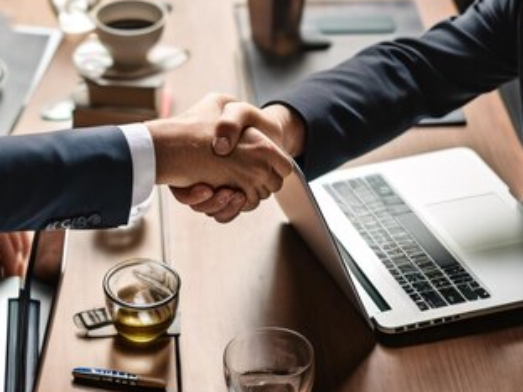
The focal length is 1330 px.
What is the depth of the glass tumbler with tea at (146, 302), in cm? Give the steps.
Opposite edges: (141, 258), (141, 346)
Real size ≈ 10.7 cm
Size in pixels = 346 - 258 = 88 px
Depth = focal length × real size / size in pixels = 1330 × 10.7 / 88 = 161.7 cm
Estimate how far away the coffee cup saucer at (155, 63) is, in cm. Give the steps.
Opposite edges: (72, 54), (186, 62)
Real size ≈ 18.3 cm
Size in pixels = √((186 - 72)² + (62 - 54)²) = 114 px
Depth = focal length × real size / size in pixels = 1330 × 18.3 / 114 = 213.5 cm
